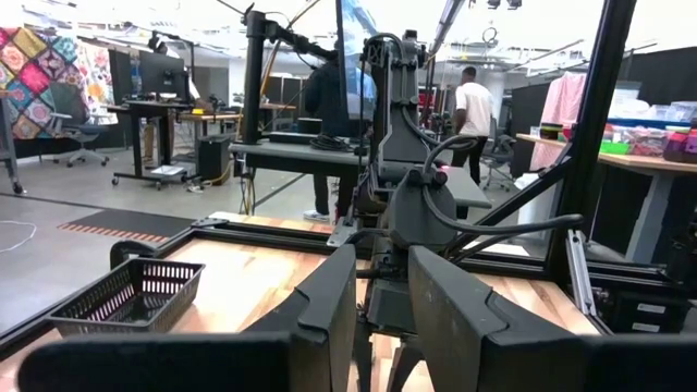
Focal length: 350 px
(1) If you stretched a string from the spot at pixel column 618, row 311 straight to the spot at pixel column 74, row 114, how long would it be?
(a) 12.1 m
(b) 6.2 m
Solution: (b)
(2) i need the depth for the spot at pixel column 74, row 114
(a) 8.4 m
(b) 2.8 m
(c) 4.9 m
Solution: (c)
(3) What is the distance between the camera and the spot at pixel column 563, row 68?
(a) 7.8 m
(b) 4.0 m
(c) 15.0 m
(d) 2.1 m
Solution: (b)
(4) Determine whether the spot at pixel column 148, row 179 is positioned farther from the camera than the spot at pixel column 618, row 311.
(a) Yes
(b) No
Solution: (a)
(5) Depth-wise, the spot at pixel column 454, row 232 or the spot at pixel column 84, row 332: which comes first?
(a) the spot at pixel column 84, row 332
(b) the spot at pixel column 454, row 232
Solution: (b)
